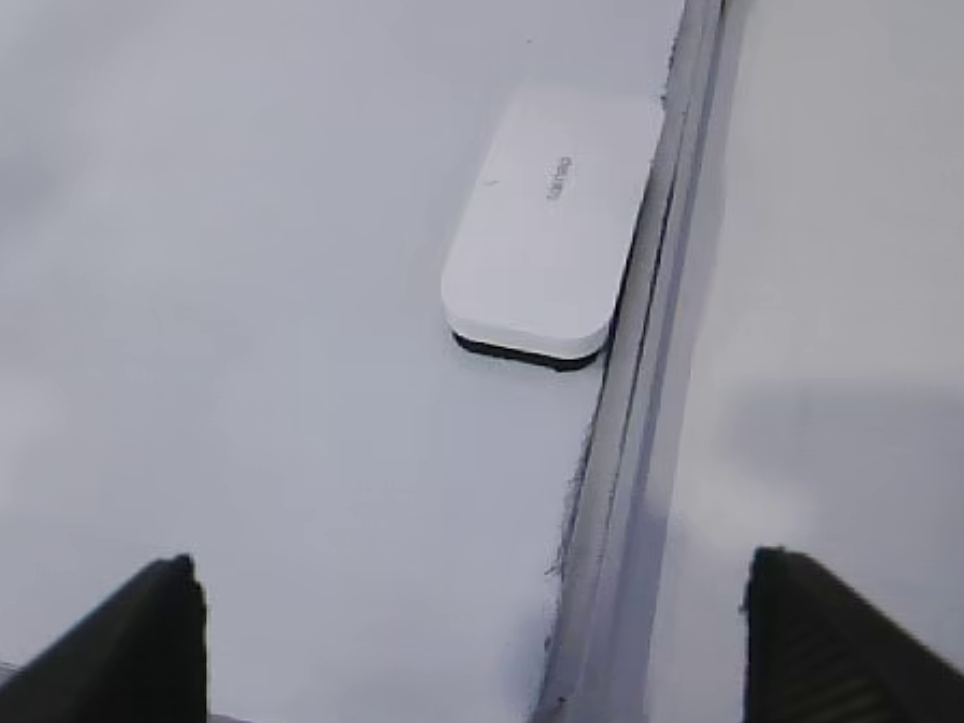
gap fingertips the eraser (m)	0.275
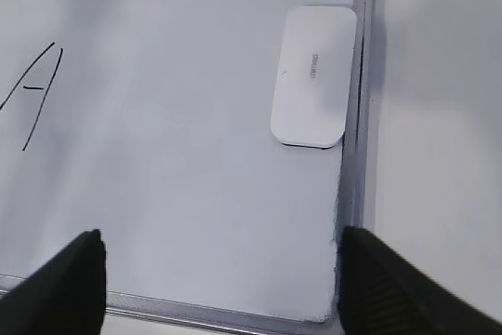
gap fingertips the eraser at 314,76 (m)	0.292
